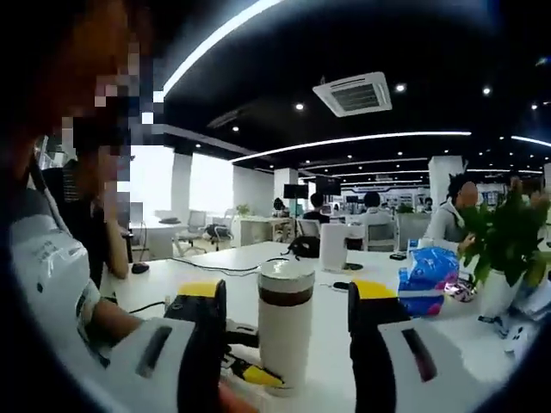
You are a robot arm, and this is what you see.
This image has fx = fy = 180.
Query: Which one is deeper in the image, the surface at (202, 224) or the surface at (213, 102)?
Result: The surface at (202, 224)
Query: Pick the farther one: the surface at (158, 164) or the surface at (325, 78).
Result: The surface at (158, 164)
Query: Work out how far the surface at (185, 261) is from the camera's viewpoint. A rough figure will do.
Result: 0.8 m
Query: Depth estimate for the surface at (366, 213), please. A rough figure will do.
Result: 2.3 m
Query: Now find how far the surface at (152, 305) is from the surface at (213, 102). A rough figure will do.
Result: 3.6 m
